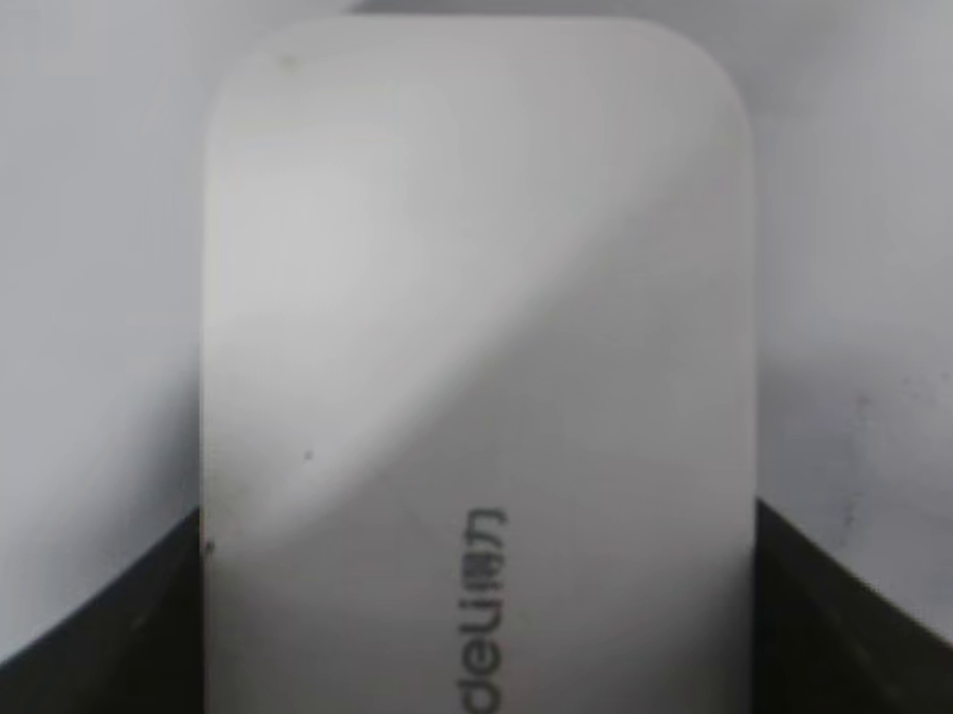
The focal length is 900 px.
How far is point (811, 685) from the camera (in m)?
0.087
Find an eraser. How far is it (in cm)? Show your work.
Pixel: (475, 440)
Edge pixels: (202, 429), (754, 429)
Size in pixels = 754 - 202 = 552 px
True size: about 6.1 cm
Distance from the camera = focal length * true size / size in pixels = 900 * 6.1 / 552 = 9.9 cm
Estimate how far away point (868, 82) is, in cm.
13.9
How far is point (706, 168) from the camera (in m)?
0.099
